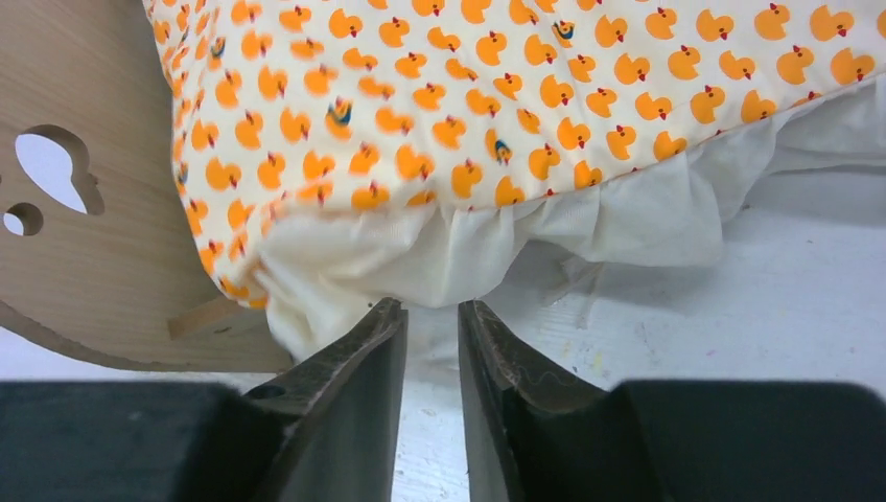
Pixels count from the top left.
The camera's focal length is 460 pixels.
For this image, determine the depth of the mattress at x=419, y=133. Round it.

around 20 cm

